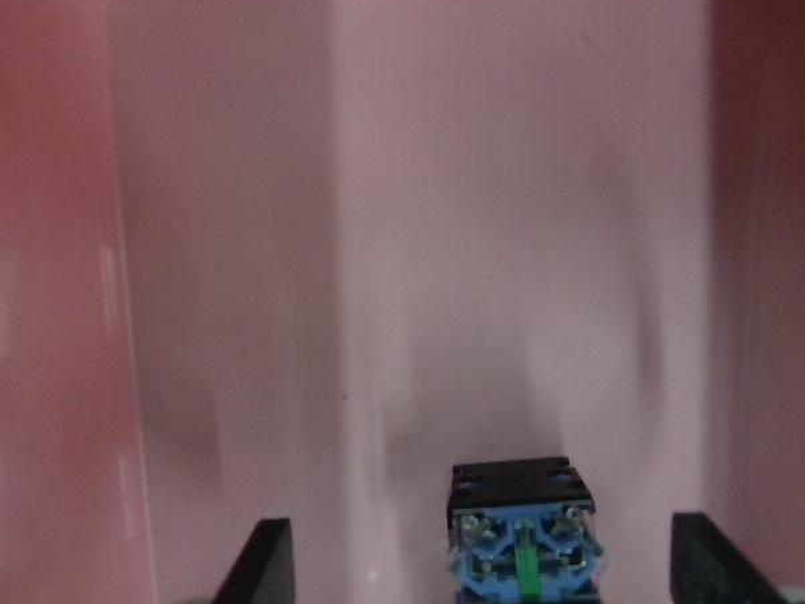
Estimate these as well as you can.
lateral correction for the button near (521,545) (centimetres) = 0.9 to the right
